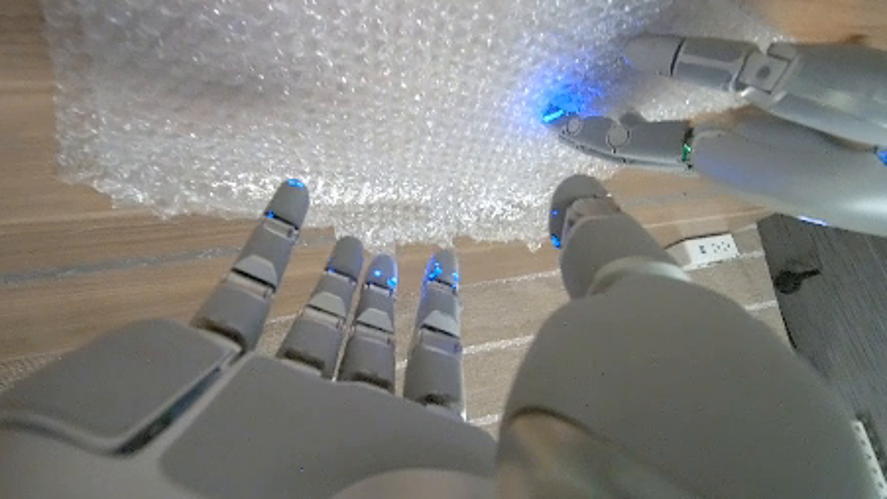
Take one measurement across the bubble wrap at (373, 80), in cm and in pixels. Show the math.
Actual size ~ 34.1 cm
Edges: (58, 80), (663, 80)
Size in pixels = 663 - 58 = 605 px
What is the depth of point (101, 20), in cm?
17.2
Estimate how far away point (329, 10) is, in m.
0.188
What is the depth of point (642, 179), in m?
0.468
